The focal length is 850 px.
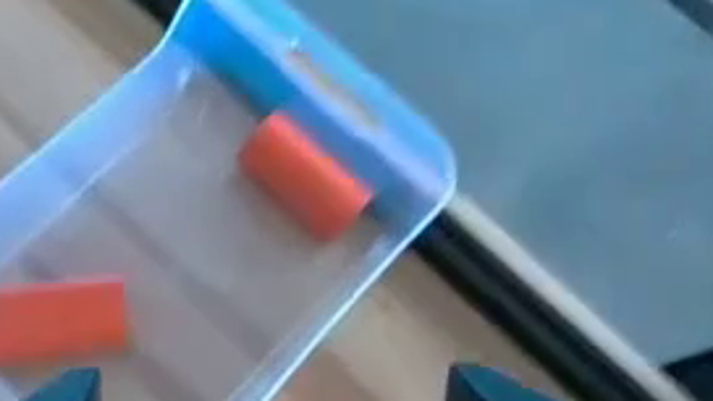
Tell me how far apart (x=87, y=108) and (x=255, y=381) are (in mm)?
156

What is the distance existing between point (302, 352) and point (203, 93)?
5.69 inches

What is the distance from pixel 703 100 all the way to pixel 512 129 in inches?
17.09

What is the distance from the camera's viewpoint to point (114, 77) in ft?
1.410

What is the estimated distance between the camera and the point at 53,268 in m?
0.376

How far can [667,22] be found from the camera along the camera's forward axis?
191.4 cm

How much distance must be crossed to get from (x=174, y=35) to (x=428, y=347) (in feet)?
0.657

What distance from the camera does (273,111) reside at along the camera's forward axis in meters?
0.428

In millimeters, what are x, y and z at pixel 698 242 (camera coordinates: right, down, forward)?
(610, 81, 1689)

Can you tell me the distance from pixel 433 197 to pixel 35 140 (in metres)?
0.192

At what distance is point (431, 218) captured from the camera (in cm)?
43.0

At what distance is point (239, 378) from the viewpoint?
384mm

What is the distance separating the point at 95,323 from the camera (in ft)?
1.157

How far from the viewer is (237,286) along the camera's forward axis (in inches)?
15.84

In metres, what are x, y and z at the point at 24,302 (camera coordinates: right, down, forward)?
(-0.143, 0.044, 0.347)

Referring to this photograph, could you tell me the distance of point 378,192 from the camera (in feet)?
1.372

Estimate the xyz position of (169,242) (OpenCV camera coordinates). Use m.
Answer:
(-0.090, 0.020, 0.400)

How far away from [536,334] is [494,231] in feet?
0.177
